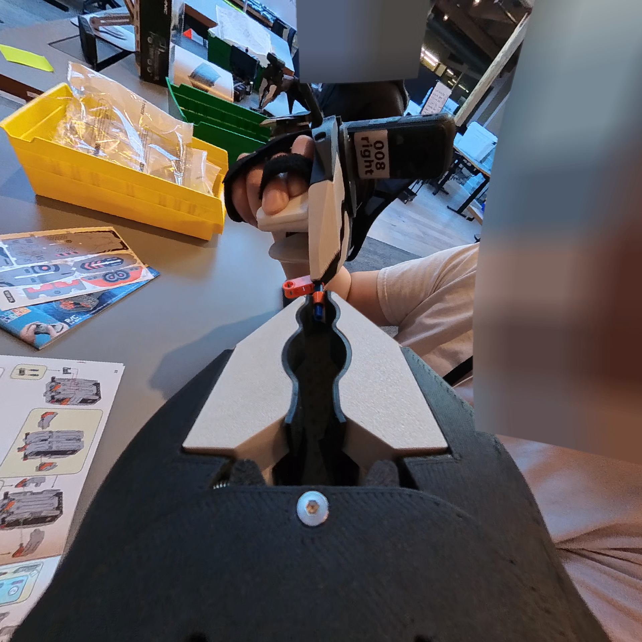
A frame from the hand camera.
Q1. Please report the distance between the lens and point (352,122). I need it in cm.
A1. ~23.9 centimetres

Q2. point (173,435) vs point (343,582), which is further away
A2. point (173,435)

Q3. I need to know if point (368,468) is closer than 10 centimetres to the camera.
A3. yes

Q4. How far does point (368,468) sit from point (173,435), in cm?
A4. ~5.1 centimetres

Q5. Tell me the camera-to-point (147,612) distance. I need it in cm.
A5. ~3.9 centimetres

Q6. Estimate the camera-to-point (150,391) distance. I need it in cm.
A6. ~33.5 centimetres

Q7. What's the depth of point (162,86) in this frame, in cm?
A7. ~85.9 centimetres

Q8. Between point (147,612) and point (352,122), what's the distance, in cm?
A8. ~30.0 centimetres

